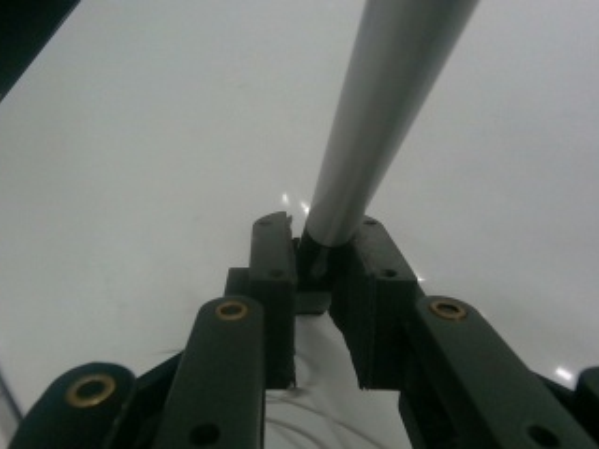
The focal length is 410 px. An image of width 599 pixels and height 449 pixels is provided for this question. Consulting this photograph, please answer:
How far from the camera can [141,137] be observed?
0.560 ft

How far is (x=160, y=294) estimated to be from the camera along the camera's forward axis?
0.141 meters

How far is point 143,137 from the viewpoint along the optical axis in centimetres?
17.0

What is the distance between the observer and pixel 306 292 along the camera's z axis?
10.0 cm

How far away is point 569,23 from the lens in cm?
12.4

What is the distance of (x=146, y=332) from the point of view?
0.138 meters

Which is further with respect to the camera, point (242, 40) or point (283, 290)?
point (242, 40)

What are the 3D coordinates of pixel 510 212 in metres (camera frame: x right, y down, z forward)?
(0.057, -0.003, 0.112)

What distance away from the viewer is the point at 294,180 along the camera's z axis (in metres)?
0.138

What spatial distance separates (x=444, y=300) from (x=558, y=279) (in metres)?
0.047

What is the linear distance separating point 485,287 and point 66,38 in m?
0.243

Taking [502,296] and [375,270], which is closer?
[375,270]

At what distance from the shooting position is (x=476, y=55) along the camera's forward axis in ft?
0.430

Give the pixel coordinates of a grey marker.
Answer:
(373,113)

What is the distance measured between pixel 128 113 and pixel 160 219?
0.061 meters

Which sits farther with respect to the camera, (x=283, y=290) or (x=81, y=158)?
(x=81, y=158)

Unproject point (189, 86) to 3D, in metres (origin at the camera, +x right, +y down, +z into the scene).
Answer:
(-0.047, -0.059, 0.171)

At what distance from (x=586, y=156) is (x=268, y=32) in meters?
0.120
